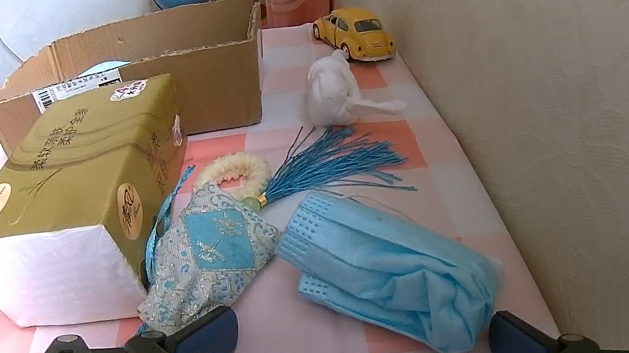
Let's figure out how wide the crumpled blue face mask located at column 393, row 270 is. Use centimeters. 4.2 centimeters.
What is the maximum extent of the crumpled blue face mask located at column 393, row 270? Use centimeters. 8.2 centimeters.
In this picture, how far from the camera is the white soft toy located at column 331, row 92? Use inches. 8.9 inches.
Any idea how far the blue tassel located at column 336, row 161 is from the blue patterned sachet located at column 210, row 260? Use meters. 0.104 meters.
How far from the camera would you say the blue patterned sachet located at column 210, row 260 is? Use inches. 5.8 inches.
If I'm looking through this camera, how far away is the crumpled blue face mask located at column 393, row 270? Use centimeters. 13.6 centimeters.
